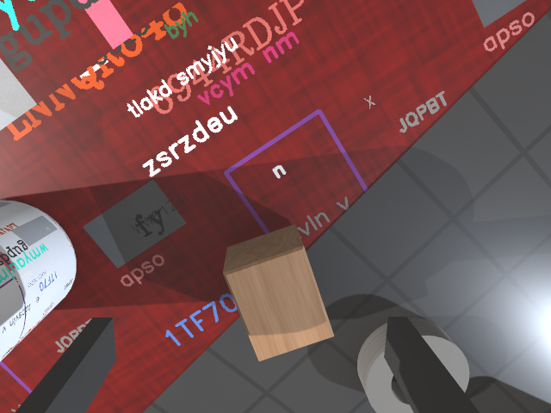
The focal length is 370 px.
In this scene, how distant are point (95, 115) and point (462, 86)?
0.624 ft

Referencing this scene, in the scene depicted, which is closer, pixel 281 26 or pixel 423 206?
pixel 281 26

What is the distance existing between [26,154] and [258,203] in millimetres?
121

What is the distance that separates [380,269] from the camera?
0.22 meters

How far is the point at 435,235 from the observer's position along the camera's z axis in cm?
21.5

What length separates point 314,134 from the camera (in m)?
0.20

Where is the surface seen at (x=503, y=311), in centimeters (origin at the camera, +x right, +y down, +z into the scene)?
(14.1, 6.5, 23.1)

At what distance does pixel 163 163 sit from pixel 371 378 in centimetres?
16.8

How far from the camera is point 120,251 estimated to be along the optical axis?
0.21m

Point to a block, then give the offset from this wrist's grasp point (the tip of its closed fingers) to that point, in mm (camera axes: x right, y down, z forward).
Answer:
(276, 292), offset (9, -11, 29)

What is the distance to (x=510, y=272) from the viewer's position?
22.4 centimetres

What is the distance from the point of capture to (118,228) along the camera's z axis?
203mm

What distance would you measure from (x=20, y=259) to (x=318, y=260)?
0.14 metres

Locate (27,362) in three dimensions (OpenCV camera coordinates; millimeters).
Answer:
(-146, 92, 219)

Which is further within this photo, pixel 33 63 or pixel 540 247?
pixel 540 247

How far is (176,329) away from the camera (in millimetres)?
220

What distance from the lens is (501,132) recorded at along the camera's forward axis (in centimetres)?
20.3

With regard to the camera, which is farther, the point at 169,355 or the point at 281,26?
the point at 169,355
